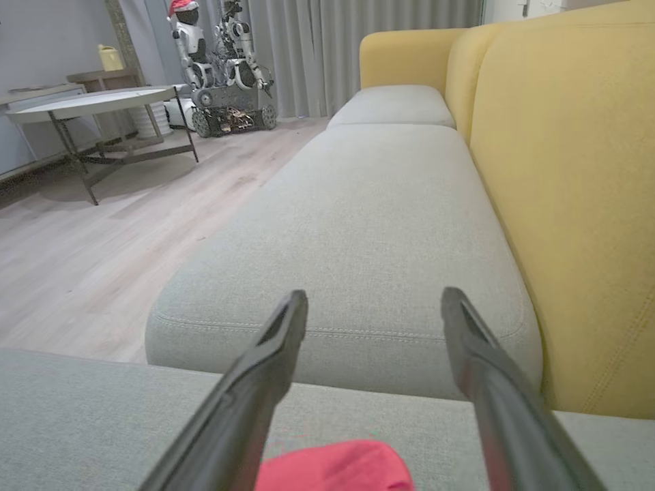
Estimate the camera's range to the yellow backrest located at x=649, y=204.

0.26 meters.

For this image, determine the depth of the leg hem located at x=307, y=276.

No leg hem visible.

